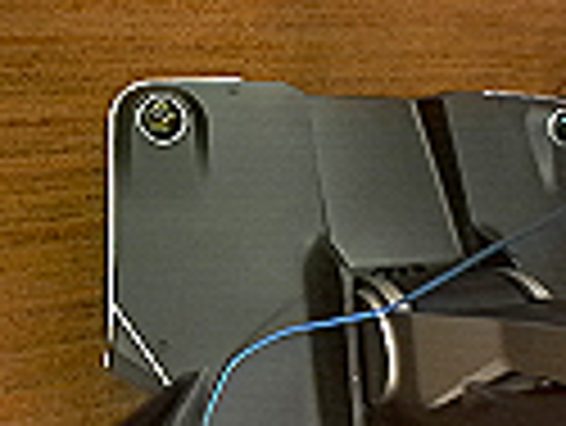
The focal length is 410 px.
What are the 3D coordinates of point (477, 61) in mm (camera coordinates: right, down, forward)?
(414, -324, 898)

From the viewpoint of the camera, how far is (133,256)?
41.1cm

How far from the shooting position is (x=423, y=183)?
56.1cm

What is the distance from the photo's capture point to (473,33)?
903 mm

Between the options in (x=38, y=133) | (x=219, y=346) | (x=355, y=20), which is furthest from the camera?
(x=355, y=20)

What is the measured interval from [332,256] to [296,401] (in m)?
0.150

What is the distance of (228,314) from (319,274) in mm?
105

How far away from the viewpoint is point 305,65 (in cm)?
79.0

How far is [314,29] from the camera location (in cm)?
83.6

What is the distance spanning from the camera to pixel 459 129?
56.2cm

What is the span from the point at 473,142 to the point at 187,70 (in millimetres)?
509

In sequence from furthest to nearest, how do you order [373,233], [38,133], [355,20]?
[355,20]
[38,133]
[373,233]

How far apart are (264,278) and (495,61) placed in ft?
2.552

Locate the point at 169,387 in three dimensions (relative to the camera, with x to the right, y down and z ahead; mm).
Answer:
(-31, 48, 111)

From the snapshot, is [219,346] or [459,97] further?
[459,97]

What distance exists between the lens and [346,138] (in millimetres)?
546

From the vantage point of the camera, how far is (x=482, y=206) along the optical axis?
54.2 cm

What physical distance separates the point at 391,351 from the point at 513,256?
10.86 inches

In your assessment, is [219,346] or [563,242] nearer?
[219,346]

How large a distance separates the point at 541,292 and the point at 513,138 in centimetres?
26.4

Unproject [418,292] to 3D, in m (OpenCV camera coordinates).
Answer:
(0.114, 0.067, 0.354)

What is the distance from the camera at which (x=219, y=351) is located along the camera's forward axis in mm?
400
